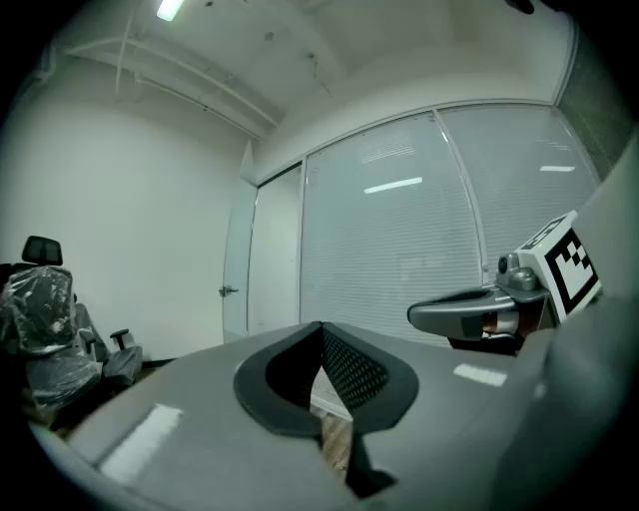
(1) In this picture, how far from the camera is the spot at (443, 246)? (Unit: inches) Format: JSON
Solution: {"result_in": 28}
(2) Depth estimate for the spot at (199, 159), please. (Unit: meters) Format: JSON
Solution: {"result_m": 1.33}
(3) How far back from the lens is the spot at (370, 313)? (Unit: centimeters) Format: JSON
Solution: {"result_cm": 86}
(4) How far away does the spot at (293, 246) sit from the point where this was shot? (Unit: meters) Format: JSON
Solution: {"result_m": 1.37}
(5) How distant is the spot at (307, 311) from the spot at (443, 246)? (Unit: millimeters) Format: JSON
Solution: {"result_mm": 1005}
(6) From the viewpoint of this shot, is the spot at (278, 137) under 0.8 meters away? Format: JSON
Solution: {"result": false}
